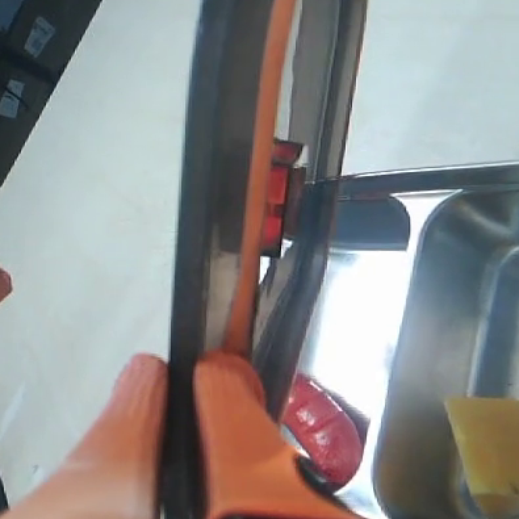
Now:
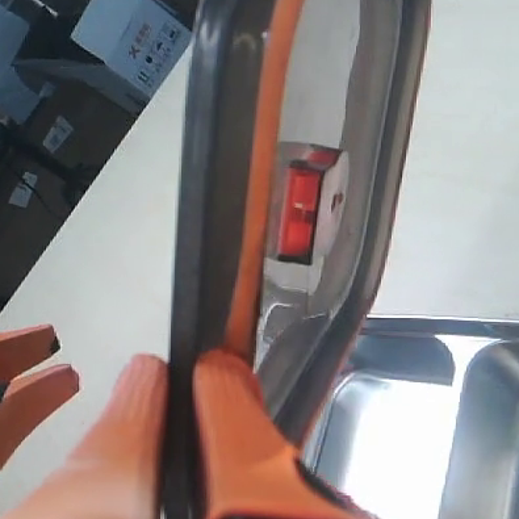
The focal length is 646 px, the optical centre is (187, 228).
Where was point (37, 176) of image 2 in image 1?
[23, 84]
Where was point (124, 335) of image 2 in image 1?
[93, 234]
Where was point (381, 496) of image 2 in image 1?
[341, 375]
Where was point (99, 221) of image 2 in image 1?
[67, 118]
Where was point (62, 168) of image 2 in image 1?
[46, 72]
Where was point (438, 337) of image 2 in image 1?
[395, 195]
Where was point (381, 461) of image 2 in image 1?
[342, 340]
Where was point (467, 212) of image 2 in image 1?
[438, 55]
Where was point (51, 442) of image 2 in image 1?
[30, 347]
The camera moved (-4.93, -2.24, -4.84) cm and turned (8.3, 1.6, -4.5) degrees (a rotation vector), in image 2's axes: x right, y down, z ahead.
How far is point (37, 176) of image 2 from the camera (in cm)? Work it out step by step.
Match in image 1: (23, 84)
Lens distortion: small
Without the rotation = (23, 84) rotated by (-8.3, -1.6, 4.5) degrees = (16, 166)
Shift in x = 16 - 37 = -21 px
Pixels from centre = 16 - 187 = -171 px
Depth = (focal length * move right - pixels from centre * move ahead) / shift = (646 * (-4.93) - (-171) * (-4.84)) / (-21) = (-3184.78 - 827.64) / (-21) = -4012.42 / (-21) = 191.1 cm
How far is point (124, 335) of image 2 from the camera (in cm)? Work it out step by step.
Match in image 1: (93, 234)
Lens distortion: small
Without the rotation = (93, 234) rotated by (-8.3, -1.6, 4.5) degrees = (69, 320)
Shift in x = 69 - 124 = -55 px
Pixels from centre = 69 - 187 = -118 px
Depth = (focal length * move right - pixels from centre * move ahead) / shift = (646 * (-4.93) - (-118) * (-4.84)) / (-55) = (-3184.78 - 571.12) / (-55) = -3755.9 / (-55) = 68.3 cm
